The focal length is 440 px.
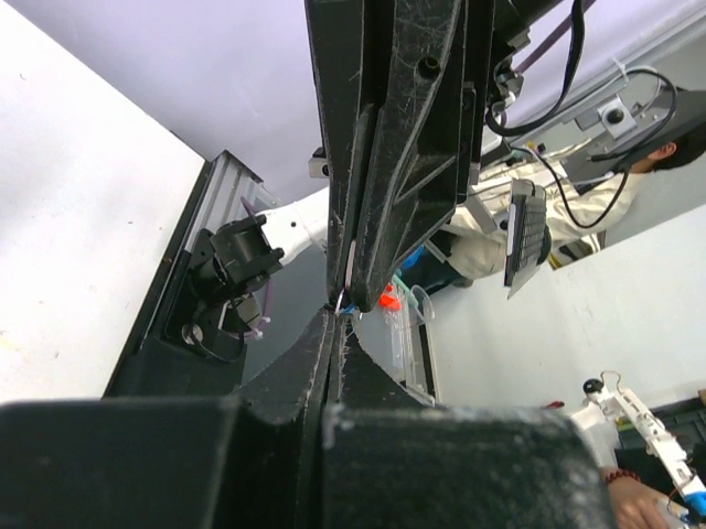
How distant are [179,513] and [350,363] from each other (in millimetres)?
68

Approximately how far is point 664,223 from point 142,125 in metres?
2.488

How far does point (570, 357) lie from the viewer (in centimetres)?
218.2

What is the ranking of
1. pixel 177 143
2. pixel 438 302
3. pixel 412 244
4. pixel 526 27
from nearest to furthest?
1. pixel 412 244
2. pixel 526 27
3. pixel 177 143
4. pixel 438 302

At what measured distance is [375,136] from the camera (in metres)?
0.144

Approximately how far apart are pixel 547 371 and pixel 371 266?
2.375 meters

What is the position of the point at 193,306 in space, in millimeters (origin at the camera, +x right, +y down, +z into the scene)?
(-208, 50, 572)

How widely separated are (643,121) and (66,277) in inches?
31.64

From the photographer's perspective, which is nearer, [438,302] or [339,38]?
[339,38]

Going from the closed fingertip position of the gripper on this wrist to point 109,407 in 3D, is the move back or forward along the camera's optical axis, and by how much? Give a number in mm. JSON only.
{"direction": "back", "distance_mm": 116}

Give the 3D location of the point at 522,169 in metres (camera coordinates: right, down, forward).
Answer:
(0.304, -0.177, 0.764)

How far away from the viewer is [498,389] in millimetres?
2344

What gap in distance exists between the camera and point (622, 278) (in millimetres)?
2213

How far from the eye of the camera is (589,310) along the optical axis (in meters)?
2.240

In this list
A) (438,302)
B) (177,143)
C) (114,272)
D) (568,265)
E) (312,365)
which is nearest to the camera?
(312,365)

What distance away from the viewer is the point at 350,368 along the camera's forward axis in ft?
0.303

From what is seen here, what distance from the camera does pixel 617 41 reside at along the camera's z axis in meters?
0.635

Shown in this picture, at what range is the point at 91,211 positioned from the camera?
528 mm

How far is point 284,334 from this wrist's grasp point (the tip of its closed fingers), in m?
0.571

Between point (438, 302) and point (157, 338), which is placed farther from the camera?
point (438, 302)

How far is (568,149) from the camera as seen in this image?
2.427ft

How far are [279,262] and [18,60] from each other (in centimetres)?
42.5

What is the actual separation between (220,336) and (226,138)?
0.377 metres

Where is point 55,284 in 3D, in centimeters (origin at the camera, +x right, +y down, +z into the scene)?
(-31.3, 1.6, 45.5)

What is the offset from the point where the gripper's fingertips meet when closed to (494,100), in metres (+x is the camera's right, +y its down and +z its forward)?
(0.099, -0.128, 0.133)

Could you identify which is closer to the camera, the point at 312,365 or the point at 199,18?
the point at 312,365

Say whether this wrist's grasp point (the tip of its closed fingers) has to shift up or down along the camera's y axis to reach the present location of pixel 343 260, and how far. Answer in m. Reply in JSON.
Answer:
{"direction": "up", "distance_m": 0.020}
